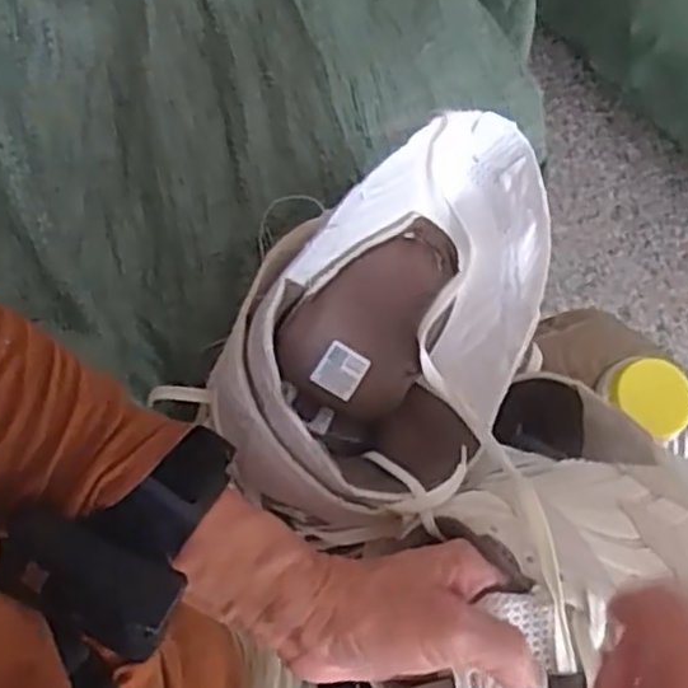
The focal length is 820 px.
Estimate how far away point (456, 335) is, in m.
0.39
